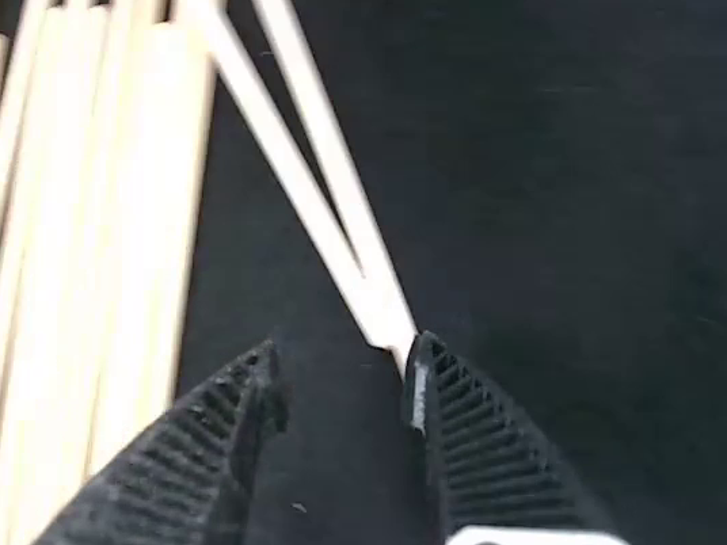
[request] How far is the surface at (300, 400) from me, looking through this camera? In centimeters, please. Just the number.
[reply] 16.6
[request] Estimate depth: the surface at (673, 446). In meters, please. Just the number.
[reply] 0.176
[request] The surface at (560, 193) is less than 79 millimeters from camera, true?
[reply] no
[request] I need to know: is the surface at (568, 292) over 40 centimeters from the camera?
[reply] no
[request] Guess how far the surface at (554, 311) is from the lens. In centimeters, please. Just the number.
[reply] 17.5
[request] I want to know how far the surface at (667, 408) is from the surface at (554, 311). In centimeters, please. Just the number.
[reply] 4.2
